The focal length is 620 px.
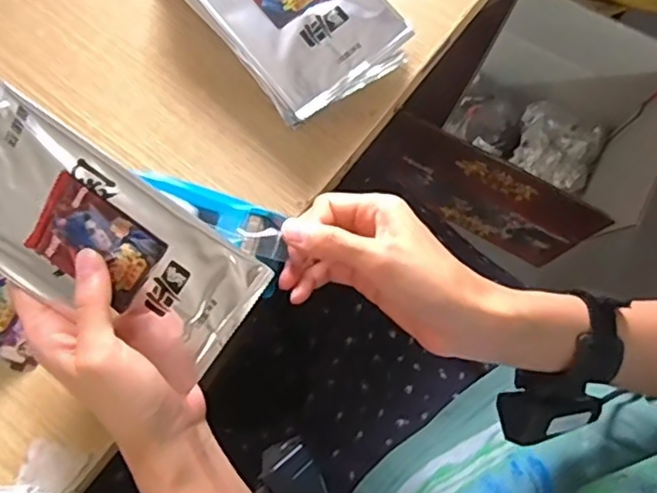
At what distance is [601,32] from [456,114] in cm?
27.8

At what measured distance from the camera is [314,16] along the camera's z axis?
422mm

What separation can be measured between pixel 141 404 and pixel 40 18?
0.310 m

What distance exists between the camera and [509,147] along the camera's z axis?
116.2cm

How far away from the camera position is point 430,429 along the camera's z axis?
1.690ft

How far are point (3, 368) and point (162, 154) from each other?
0.561 ft

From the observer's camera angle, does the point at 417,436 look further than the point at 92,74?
Yes

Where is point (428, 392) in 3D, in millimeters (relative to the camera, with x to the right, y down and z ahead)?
(88, 126, 538)

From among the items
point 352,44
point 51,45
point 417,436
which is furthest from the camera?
point 417,436

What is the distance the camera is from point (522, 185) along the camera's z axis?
90.6 cm

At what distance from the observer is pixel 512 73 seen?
117.4 centimetres

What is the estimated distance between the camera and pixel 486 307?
0.343m

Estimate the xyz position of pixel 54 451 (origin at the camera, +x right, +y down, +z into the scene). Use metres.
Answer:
(-0.167, 0.125, 0.397)

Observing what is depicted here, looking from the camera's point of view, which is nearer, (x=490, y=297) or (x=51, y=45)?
(x=490, y=297)

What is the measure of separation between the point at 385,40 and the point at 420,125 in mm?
468

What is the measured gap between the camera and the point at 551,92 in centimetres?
117.2

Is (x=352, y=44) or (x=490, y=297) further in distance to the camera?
(x=352, y=44)

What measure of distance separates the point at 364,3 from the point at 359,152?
0.104 metres

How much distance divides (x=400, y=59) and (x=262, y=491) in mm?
306

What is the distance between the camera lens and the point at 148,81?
1.503ft

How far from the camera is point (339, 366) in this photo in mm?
560

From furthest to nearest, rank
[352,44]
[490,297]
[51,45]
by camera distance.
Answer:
[51,45] > [352,44] > [490,297]

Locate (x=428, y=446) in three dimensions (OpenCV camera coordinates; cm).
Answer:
(8.3, 16.1, 50.7)
